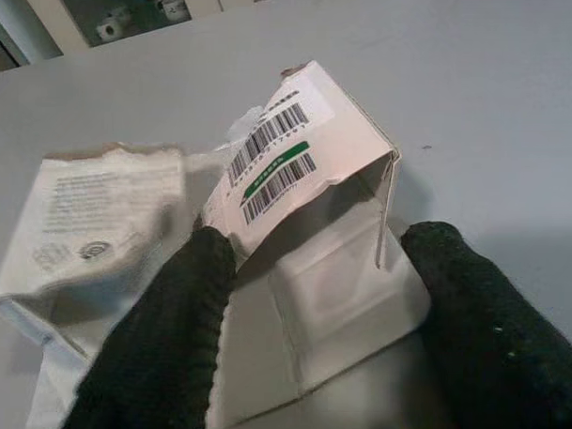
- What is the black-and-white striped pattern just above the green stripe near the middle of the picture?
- a barcode
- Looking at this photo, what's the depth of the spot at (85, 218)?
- roughly 12.9 centimetres
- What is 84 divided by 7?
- 84 divided by 7 is 12.
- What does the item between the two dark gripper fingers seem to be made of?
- It seems to be made of thin cardboard.
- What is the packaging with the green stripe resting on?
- a plain grey surface
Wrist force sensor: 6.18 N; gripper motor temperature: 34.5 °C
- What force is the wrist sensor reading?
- The wrist force sensor reads 6.18 N.
